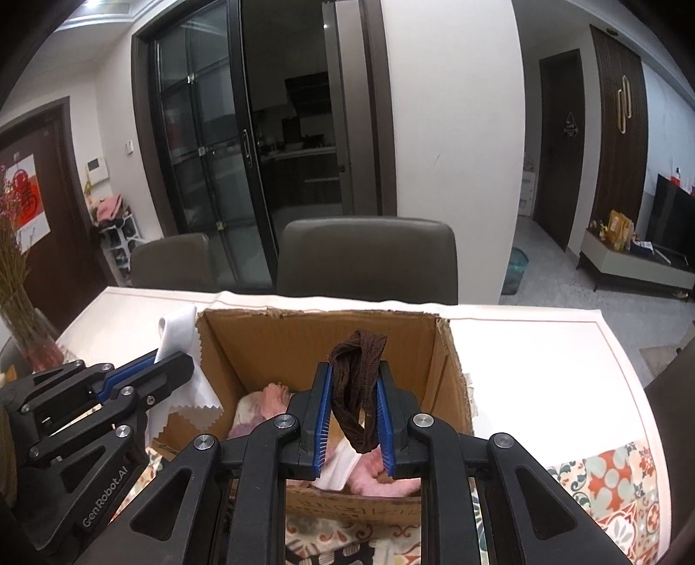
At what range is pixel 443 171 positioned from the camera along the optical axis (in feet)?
3.345

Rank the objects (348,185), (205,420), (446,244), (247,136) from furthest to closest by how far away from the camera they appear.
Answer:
(348,185)
(247,136)
(446,244)
(205,420)

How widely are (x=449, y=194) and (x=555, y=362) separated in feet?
3.131

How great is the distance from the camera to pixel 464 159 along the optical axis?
0.964 metres

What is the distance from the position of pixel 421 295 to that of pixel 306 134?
3306 millimetres

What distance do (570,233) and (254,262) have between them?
9.125 ft

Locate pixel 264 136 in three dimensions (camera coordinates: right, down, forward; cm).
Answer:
(-115.4, -216.4, 294.5)

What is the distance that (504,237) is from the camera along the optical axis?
112.6 cm

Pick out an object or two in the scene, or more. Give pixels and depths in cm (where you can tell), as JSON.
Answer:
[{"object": "dark brown knitted band", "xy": [358, 369]}, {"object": "open cardboard box", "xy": [304, 343], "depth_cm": 24.4}]

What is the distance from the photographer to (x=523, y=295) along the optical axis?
5.117 feet

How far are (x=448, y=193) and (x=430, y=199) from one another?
8.6 cm

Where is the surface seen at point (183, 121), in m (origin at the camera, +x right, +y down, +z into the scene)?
(-1.013, -1.070, 1.109)

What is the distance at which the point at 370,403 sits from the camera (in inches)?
4.01

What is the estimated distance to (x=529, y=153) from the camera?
2.421 metres

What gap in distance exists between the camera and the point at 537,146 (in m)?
2.241

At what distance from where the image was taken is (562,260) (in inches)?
74.55

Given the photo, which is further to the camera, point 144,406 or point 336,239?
point 336,239

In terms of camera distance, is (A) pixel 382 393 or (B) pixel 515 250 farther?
(B) pixel 515 250
